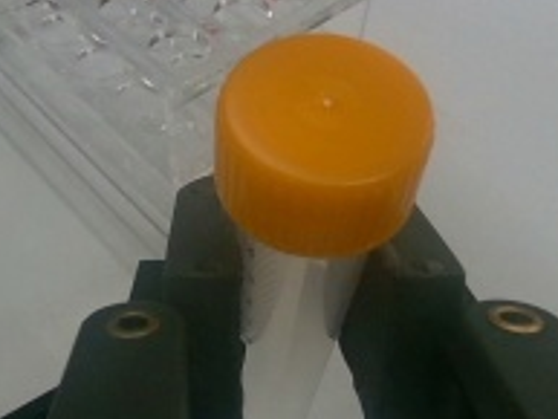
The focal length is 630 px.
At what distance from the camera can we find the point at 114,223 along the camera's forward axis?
0.726 feet

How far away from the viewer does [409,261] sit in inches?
3.11

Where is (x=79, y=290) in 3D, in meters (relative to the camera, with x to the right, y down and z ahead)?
(-0.066, 0.027, 0.205)

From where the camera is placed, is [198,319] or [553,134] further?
[553,134]

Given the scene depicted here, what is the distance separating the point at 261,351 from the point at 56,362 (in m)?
0.122

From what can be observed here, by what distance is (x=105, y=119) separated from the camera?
22.0cm

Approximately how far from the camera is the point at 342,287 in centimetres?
8.2

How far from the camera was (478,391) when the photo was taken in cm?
6.9

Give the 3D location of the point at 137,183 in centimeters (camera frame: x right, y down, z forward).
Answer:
(-5.3, -1.0, 23.2)

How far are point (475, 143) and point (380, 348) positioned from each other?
195 millimetres

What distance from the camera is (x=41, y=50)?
230 millimetres

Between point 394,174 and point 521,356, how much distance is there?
0.084 ft

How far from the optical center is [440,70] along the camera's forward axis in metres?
0.283

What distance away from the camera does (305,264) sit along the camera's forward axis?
0.240 feet

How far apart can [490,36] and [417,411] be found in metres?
0.254

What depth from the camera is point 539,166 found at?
0.254 m

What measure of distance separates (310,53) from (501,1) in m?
0.283

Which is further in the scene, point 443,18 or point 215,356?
point 443,18

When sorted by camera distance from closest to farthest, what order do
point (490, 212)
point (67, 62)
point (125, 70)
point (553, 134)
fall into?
1. point (125, 70)
2. point (67, 62)
3. point (490, 212)
4. point (553, 134)

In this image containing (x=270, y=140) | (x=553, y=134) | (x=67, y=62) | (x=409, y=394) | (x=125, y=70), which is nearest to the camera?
(x=270, y=140)

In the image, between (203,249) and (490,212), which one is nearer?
(203,249)

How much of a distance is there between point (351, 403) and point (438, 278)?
4.89 inches

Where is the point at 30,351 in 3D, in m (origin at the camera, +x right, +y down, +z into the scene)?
(-0.078, 0.044, 0.191)
